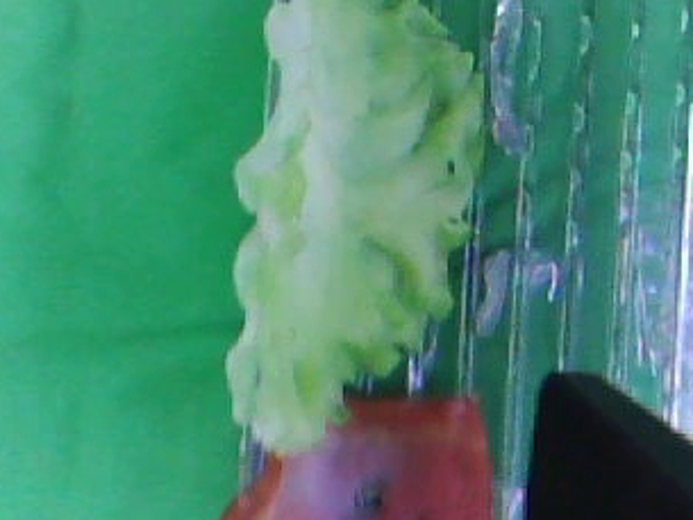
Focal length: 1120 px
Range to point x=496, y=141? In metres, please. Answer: 0.254
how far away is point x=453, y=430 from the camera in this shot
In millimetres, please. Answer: 251
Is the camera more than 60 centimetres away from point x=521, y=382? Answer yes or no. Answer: No.
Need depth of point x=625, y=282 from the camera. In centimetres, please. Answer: 26.0
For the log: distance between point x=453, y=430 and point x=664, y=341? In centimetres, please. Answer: 5.1
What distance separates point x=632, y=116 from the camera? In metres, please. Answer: 0.258
